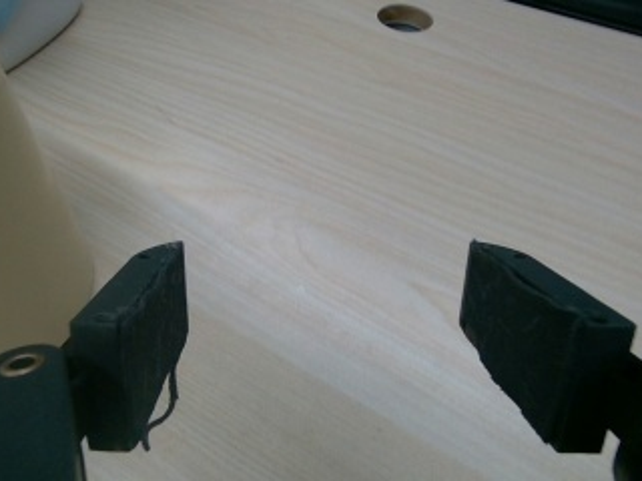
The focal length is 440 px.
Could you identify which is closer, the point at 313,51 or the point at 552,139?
the point at 552,139

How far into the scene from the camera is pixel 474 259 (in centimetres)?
9.6

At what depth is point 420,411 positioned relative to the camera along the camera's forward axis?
0.642 feet

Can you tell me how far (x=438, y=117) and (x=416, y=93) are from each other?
0.030 meters

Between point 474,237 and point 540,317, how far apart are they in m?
0.187

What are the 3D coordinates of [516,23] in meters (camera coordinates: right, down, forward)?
(0.176, -0.197, 0.408)

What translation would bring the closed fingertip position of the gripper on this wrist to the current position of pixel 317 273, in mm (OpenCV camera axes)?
(-2, 9, 119)

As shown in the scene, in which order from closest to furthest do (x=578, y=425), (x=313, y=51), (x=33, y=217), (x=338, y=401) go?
(x=578, y=425) < (x=33, y=217) < (x=338, y=401) < (x=313, y=51)

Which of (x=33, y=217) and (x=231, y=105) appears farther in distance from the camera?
(x=231, y=105)

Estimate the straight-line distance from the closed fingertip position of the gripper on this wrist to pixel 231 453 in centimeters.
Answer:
10.9

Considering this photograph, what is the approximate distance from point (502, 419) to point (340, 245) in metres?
0.113

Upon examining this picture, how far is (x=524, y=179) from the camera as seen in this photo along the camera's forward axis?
0.946 feet

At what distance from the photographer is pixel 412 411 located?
0.195 meters

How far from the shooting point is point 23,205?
15.8cm

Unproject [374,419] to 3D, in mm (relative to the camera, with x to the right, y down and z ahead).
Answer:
(23, 78, 191)

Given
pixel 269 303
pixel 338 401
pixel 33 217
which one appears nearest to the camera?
pixel 33 217

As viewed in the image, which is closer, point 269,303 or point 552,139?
point 269,303

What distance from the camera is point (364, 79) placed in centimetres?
33.8

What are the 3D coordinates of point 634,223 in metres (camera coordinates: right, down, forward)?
(0.186, -0.010, 0.274)

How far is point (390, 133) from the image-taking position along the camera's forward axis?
0.996 feet

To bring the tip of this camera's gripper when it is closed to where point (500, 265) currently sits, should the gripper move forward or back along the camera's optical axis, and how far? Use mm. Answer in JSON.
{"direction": "back", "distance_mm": 25}

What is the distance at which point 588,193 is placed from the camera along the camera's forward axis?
0.285 metres

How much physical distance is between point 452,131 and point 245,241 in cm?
16.8

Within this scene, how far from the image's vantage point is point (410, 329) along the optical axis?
21.8 cm

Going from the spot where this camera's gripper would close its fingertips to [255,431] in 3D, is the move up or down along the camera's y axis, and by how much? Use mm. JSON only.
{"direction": "down", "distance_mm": 73}

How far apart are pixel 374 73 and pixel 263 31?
0.345ft

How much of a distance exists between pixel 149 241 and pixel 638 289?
26.6 cm
